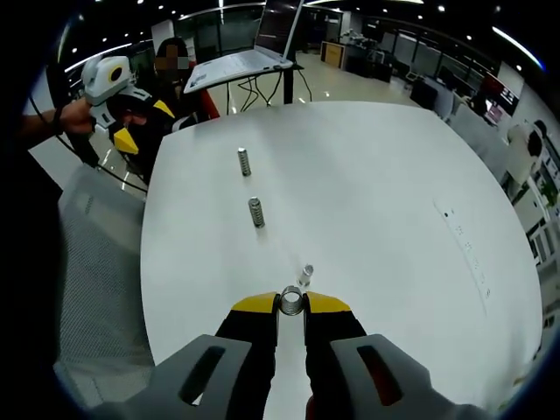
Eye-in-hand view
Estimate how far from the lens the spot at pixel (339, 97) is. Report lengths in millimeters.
I'd say 2350 mm.
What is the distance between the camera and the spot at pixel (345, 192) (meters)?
Depth: 0.309 m.
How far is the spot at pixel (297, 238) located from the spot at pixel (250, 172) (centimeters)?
Estimated: 15.1 cm.
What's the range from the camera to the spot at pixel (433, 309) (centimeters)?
The camera is 19.2 cm from the spot at pixel (433, 309).
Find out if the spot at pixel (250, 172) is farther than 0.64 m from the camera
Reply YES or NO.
NO.
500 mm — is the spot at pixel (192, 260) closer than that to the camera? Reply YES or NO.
YES.
